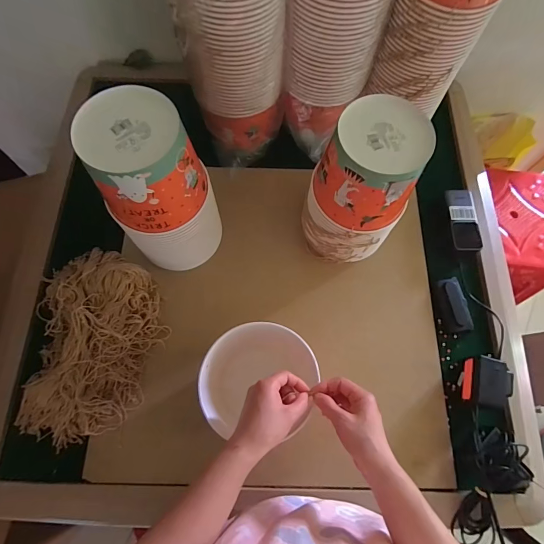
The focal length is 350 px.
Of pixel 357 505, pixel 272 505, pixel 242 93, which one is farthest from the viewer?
pixel 242 93

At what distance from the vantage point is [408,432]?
58.2 cm

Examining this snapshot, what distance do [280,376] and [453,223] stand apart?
0.46m

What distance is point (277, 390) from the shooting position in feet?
1.45

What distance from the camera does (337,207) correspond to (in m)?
0.54

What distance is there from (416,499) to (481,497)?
0.25 meters

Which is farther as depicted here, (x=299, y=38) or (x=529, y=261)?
(x=529, y=261)

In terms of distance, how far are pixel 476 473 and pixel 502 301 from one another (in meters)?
0.30

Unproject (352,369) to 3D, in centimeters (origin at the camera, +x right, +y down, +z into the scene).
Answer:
(14.4, 17.5, 62.5)

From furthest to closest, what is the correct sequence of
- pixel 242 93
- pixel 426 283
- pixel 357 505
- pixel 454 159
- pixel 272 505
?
pixel 454 159 > pixel 426 283 > pixel 242 93 > pixel 357 505 > pixel 272 505

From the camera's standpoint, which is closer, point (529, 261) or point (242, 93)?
point (242, 93)

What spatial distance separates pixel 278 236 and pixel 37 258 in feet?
1.60

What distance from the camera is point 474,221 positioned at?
2.200 ft

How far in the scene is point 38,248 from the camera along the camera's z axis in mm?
653

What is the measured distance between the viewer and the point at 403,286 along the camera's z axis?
647 mm

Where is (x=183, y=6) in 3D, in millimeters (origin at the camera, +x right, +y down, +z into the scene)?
(-119, -357, 470)

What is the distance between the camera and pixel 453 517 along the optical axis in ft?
1.77

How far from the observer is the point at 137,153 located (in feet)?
1.38

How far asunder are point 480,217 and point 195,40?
2.018 ft

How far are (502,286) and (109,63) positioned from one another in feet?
3.31

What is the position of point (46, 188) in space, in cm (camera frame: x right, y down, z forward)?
(-42.9, -15.8, 66.3)

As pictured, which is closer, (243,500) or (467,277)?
(243,500)

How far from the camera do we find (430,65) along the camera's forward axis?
584 mm
